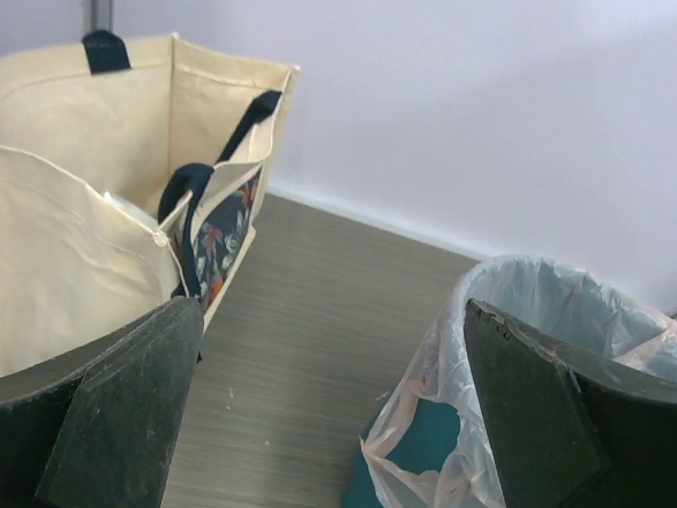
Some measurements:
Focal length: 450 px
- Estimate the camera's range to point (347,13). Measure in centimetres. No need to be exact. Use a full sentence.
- Looking through the camera, point (347,13) is about 61 centimetres away.
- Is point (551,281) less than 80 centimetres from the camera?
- yes
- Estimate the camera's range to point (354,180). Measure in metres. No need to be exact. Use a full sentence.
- From the viewpoint of this photo, point (354,180) is 0.78 metres away.
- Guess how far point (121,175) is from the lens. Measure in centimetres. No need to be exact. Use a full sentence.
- Point (121,175) sits 52 centimetres from the camera.
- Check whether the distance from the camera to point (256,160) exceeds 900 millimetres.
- no
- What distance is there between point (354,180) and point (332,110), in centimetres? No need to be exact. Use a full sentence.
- A straight line from point (354,180) to point (332,110) would be 13 centimetres long.
